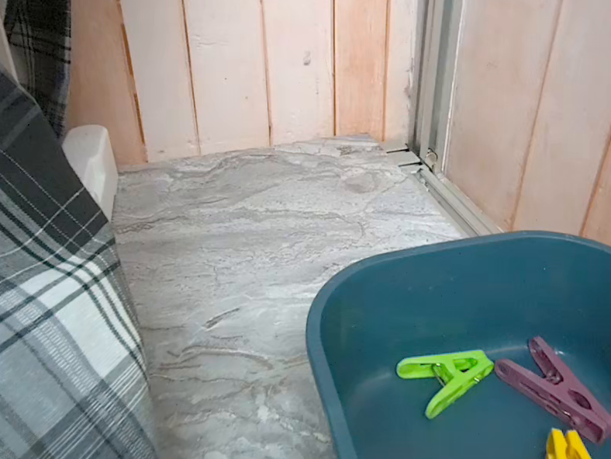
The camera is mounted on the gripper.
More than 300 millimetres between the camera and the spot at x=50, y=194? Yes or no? No
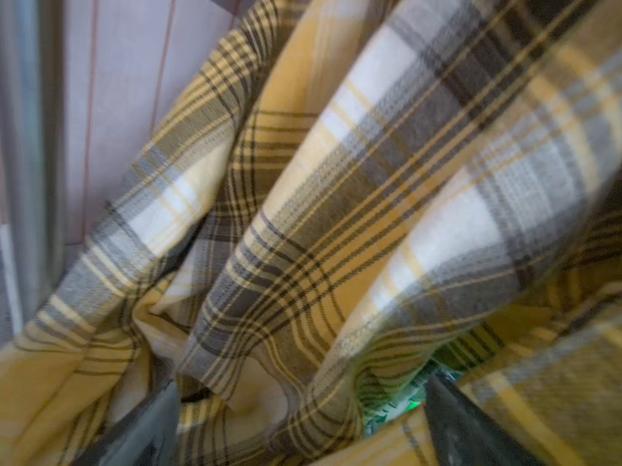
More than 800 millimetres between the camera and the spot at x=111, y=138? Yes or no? No
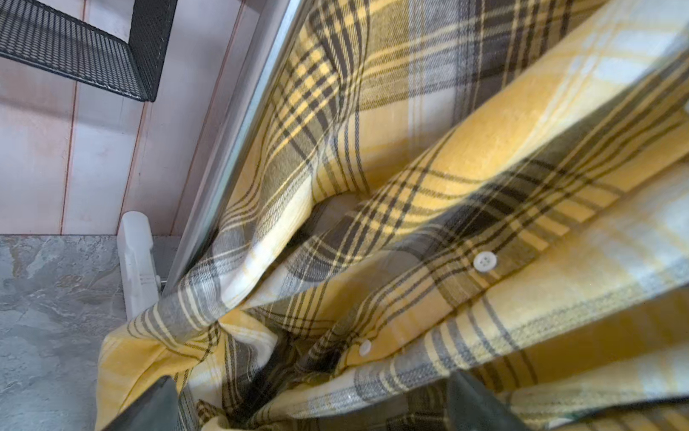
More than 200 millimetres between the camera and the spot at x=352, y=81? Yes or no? No
